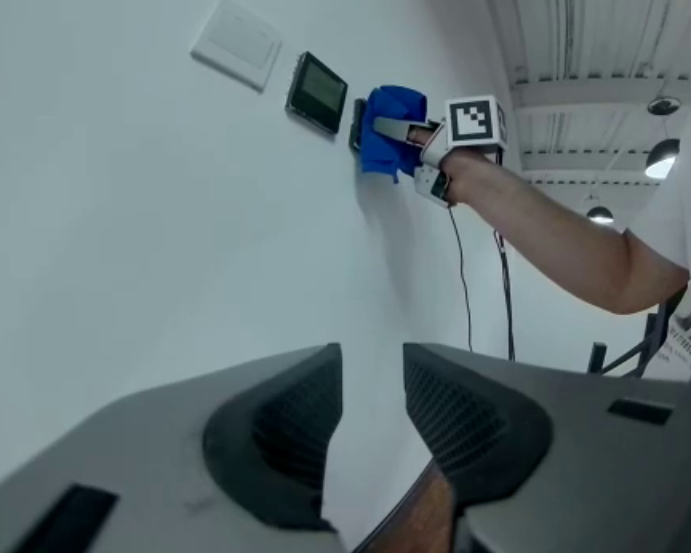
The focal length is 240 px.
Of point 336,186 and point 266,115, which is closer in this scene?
point 266,115

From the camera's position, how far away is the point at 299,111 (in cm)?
24.9

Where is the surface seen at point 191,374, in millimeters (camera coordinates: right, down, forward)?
(-158, 106, 230)

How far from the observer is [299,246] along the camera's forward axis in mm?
303

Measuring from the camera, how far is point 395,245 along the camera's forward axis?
18.01 inches

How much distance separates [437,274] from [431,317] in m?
0.118

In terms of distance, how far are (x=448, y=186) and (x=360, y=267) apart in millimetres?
188

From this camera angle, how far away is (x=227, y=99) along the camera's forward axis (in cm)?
19.8

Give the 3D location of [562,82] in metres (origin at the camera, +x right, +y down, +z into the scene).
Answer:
(2.314, -1.968, 1.431)

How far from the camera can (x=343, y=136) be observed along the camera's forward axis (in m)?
0.319

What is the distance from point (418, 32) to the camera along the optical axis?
0.410 meters

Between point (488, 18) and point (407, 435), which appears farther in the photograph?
point (488, 18)

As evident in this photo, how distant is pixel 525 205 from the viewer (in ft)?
0.818

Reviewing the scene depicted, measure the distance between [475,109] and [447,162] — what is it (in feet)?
0.267

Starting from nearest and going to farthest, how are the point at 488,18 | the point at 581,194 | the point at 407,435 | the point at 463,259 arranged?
1. the point at 407,435
2. the point at 463,259
3. the point at 488,18
4. the point at 581,194

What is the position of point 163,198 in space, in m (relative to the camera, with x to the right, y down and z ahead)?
(-0.166, -0.062, 0.185)

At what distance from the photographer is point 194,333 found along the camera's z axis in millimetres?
228

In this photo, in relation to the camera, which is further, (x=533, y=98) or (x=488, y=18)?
(x=533, y=98)

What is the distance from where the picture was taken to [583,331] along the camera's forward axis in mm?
1142

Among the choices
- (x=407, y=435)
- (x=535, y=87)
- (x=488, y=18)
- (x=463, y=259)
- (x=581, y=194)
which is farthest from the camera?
(x=581, y=194)

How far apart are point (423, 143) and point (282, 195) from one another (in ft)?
0.690

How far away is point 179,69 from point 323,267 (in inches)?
11.29

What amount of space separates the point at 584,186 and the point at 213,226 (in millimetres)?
4972
